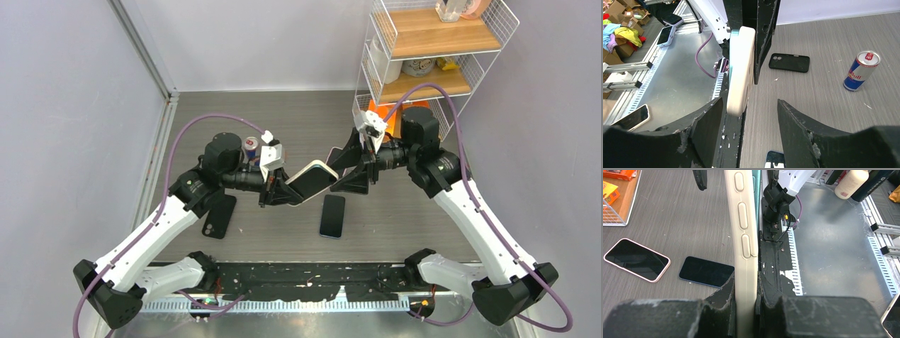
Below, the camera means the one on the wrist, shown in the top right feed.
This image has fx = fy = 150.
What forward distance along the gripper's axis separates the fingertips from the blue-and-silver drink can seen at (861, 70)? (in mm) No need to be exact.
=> 200mm
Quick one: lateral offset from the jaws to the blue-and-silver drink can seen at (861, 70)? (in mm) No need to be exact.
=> right: 291mm
